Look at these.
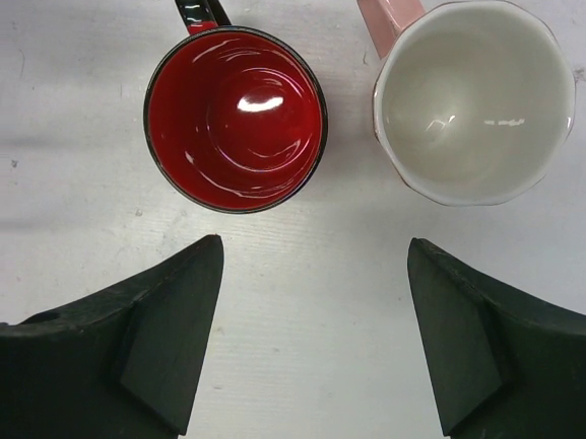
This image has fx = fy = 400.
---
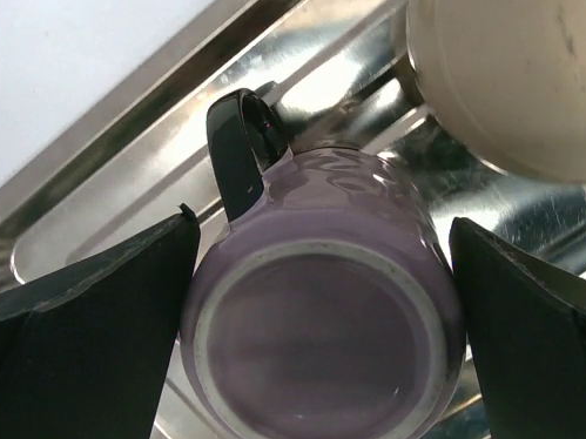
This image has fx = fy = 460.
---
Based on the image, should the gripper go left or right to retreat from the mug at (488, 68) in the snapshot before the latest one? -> left
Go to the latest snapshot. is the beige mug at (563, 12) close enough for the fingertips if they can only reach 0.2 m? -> yes
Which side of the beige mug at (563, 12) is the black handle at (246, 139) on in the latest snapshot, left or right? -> left
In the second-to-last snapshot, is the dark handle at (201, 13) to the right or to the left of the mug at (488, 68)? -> left
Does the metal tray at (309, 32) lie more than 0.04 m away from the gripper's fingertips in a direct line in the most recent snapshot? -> yes
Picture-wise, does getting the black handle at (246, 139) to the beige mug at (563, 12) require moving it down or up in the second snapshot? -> up
